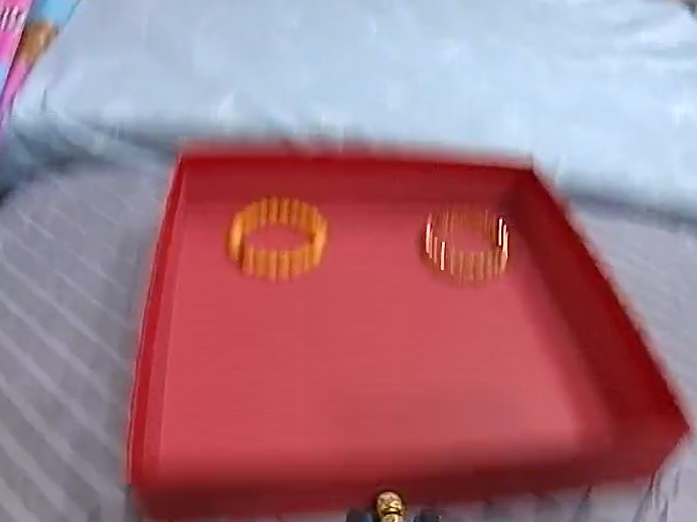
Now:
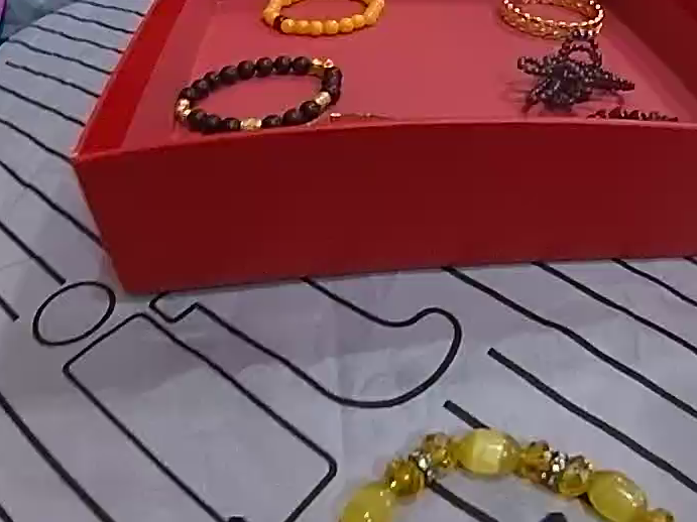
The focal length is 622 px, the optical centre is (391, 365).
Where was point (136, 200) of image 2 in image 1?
[171, 480]
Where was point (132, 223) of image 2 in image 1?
[166, 490]
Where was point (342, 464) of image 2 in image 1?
out of view
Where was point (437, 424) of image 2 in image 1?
out of view
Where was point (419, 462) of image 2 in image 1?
out of view
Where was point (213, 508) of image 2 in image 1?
out of view
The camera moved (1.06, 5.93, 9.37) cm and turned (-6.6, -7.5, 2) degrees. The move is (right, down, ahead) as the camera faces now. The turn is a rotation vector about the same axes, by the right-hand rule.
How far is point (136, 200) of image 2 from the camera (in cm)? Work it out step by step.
Same point in image 1: (171, 480)
Lens distortion: too large to triangulate
Estimated depth: about 13.8 cm
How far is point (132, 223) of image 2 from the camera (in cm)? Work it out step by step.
Same point in image 1: (166, 490)
Lens distortion: too large to triangulate
Estimated depth: about 14.4 cm
